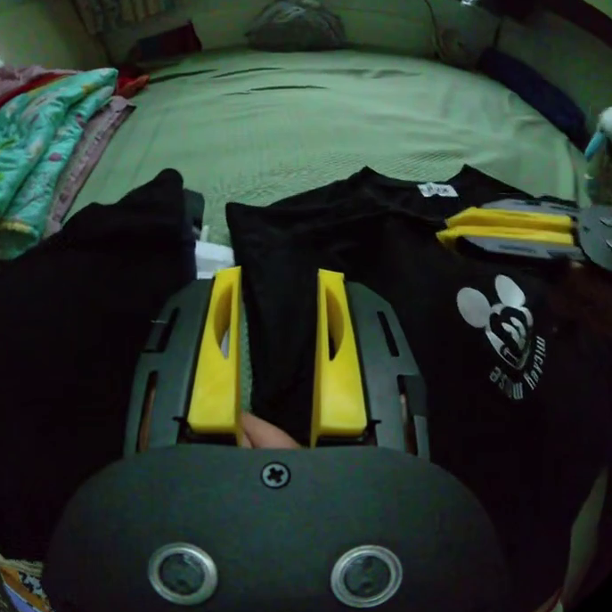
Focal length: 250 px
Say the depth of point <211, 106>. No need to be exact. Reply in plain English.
Along the camera's viewing axis, point <211, 106> is 0.43 m out.
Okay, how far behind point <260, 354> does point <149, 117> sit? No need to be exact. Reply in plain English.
The depth offset of point <149, 117> relative to point <260, 354> is 0.22 m.
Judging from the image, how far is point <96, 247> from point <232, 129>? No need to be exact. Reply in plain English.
Point <232, 129> lies at a distance from point <96, 247> of about 0.36 m.
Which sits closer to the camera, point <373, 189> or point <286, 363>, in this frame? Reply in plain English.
In the comparison between point <373, 189> and point <286, 363>, the closer to the camera is point <286, 363>.
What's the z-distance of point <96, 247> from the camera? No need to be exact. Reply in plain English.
Point <96, 247> appears at a camera distance of 0.15 m.
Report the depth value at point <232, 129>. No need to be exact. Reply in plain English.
In this image, the depth of point <232, 129> is roughly 0.37 m.
